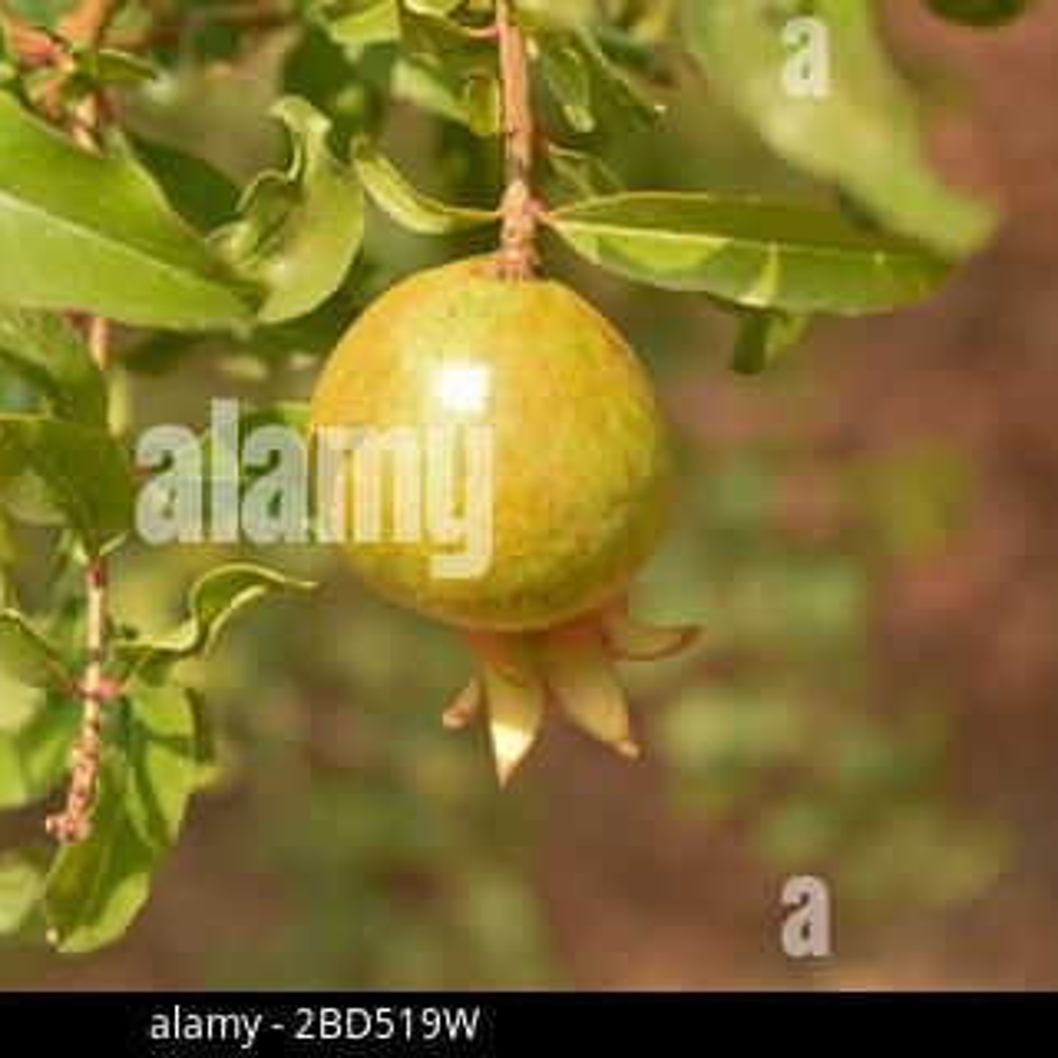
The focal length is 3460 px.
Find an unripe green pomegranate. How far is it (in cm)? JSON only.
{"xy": [530, 490], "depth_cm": 47.2}
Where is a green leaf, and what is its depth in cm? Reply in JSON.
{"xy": [14, 203], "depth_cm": 47.7}
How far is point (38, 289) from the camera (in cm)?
47.2
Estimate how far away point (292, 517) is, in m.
0.518
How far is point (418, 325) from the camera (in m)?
0.481
